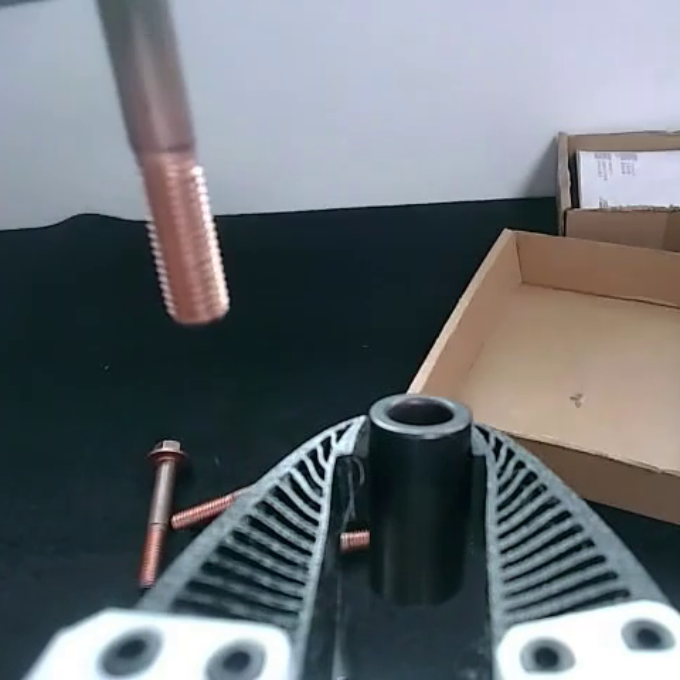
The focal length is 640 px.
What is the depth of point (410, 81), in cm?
45.4
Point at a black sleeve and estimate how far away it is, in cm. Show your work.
Location: (421, 517)
Opposite edges: (420, 397), (420, 605)
Span in pixels = 605 - 397 = 208 px
True span ≈ 4.1 cm
Distance from the camera = focal length × true span / span in pixels = 640 × 4.1 / 208 = 12.6 cm
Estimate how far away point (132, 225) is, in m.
0.537
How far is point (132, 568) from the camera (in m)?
0.301
